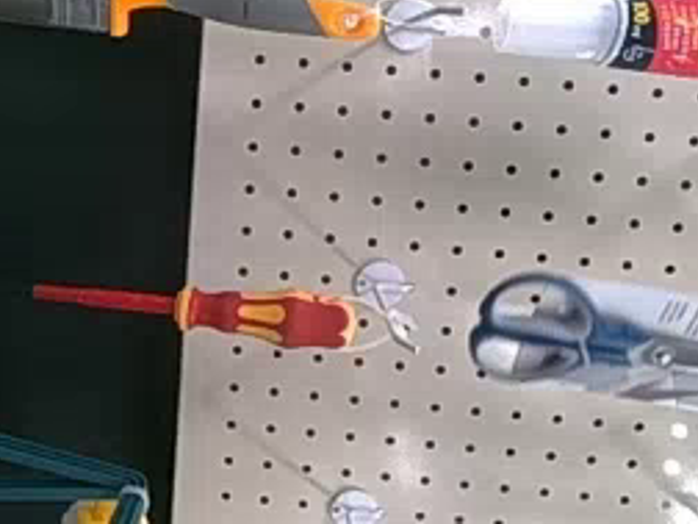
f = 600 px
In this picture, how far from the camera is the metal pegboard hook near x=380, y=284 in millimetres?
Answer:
414 mm.
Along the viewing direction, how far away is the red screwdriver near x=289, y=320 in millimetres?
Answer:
331 mm.
